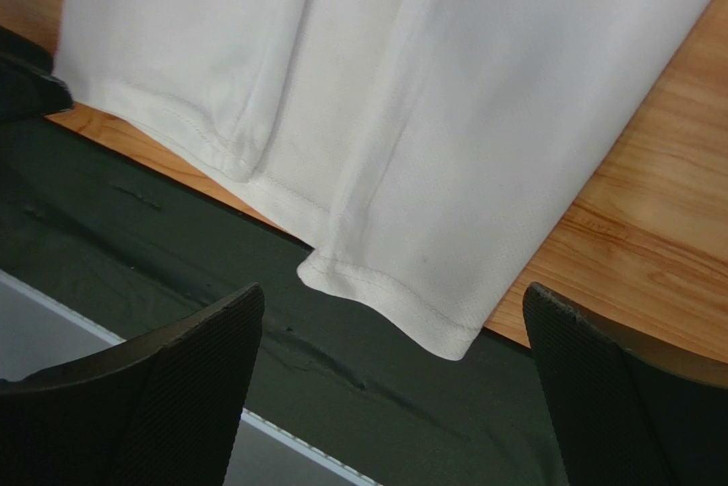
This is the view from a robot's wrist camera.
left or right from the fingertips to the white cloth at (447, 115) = right
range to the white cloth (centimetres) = 17.3
